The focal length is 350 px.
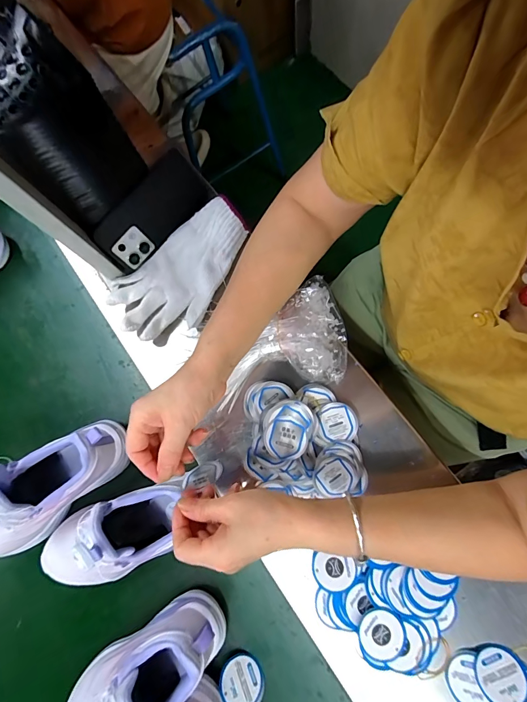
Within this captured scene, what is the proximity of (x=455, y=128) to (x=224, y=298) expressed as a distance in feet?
0.748

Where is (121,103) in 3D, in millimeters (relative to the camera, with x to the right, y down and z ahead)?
(-299, -523, 745)

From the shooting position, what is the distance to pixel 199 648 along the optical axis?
34.6 cm

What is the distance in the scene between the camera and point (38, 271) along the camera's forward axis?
556 millimetres

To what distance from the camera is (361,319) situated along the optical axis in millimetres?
572

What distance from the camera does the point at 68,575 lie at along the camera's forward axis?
413 millimetres

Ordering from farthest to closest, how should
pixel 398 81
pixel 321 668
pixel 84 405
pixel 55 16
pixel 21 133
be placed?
pixel 55 16, pixel 84 405, pixel 321 668, pixel 21 133, pixel 398 81

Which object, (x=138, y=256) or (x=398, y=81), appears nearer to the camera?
(x=398, y=81)

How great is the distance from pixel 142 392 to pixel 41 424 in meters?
0.150

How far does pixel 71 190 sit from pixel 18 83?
103mm

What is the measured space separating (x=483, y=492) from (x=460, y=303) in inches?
7.03

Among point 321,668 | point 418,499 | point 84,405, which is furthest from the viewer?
point 84,405

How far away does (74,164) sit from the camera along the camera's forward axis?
15.97 inches

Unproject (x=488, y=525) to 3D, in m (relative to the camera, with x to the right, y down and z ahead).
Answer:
(0.189, 0.147, 0.298)

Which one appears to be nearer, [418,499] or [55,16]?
[418,499]

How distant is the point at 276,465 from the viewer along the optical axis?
41.9 centimetres

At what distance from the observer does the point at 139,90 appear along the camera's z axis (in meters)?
0.809

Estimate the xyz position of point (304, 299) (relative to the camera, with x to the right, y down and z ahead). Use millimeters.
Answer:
(50, -64, 437)

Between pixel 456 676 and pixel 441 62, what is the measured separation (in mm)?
523

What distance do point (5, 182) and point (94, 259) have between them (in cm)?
14.3

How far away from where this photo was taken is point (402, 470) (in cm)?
46.2

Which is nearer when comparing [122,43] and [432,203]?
[432,203]

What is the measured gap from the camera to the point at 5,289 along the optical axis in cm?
55.9
